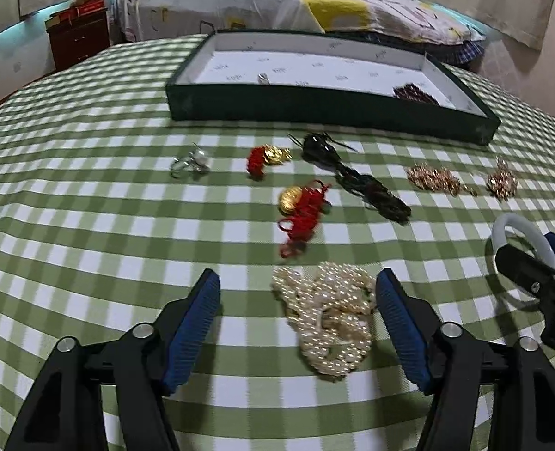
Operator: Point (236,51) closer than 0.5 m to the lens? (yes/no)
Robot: Yes
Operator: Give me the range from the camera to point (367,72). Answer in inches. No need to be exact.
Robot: 13 in
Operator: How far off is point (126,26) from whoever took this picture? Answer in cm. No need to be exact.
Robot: 131 cm
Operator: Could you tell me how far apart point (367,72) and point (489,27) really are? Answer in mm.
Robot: 1574 mm
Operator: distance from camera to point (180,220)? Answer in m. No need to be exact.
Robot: 0.16 m
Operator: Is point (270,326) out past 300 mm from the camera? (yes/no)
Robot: No
